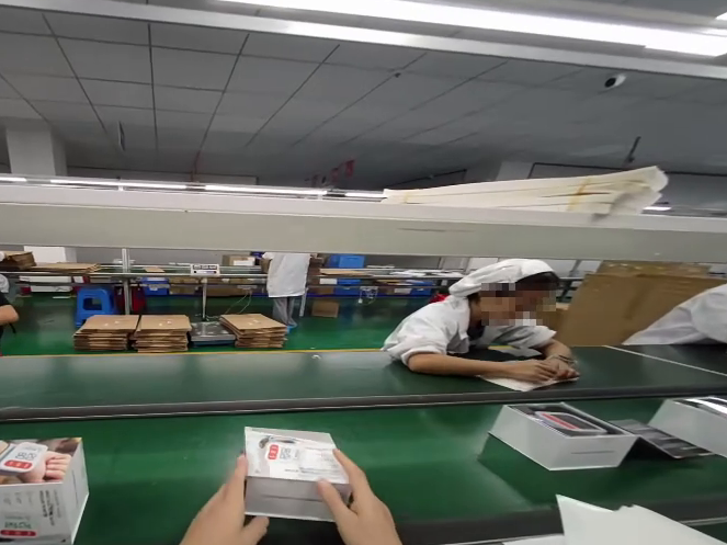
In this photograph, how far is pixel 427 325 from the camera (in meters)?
1.265

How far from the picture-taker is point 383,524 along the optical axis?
36.9 cm

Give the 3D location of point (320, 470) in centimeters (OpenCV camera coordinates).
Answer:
(-4.0, 33.5, 41.9)

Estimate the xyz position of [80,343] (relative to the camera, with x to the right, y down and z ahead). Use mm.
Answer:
(-2282, 741, 2259)

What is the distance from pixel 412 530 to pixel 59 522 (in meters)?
0.555

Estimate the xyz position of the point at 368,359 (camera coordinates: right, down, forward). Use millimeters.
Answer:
(27, 389, 1247)

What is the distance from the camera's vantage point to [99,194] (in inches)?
9.74

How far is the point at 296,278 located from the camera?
344.6cm

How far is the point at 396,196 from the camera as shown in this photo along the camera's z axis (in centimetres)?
54.5

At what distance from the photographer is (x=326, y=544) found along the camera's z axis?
0.380 m

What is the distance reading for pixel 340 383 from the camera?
4.169 feet

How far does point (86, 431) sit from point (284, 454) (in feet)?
1.303

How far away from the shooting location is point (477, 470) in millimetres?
773

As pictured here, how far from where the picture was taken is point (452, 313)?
1.341 meters
